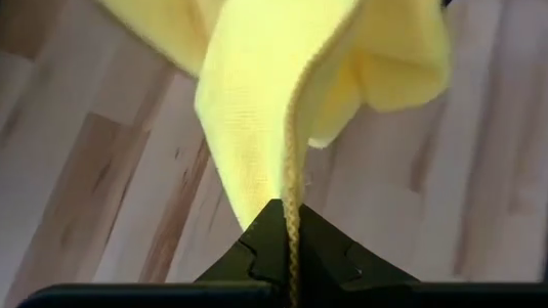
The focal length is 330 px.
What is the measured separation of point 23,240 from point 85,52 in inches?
5.23

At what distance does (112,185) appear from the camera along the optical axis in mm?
221

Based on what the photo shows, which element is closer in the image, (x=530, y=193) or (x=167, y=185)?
(x=167, y=185)

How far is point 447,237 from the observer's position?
0.288 meters

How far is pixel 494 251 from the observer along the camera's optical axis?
0.299 meters

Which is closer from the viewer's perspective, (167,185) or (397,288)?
(397,288)

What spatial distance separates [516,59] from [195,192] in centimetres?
33.8

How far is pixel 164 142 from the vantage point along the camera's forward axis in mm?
235

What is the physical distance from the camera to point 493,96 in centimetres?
32.4

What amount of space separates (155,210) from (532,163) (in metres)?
0.345

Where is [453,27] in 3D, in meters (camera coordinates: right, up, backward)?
(0.170, 0.121, -0.322)

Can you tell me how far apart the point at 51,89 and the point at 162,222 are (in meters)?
0.118

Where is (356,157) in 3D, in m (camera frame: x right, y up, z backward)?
(0.067, -0.003, -0.275)

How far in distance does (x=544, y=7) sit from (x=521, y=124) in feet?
0.447

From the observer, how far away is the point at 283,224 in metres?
0.085

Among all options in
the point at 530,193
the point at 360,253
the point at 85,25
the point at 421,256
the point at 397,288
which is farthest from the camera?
the point at 530,193

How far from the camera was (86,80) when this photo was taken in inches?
8.90

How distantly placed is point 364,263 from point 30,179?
22.7 cm

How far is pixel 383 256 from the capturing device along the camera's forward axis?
0.883ft

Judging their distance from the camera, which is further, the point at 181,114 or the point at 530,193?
the point at 530,193

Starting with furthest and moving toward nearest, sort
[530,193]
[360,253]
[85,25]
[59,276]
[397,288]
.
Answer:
1. [530,193]
2. [85,25]
3. [59,276]
4. [360,253]
5. [397,288]

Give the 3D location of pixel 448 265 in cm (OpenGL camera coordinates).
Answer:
(14.7, -9.5, -28.4)

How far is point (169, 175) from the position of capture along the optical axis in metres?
0.233
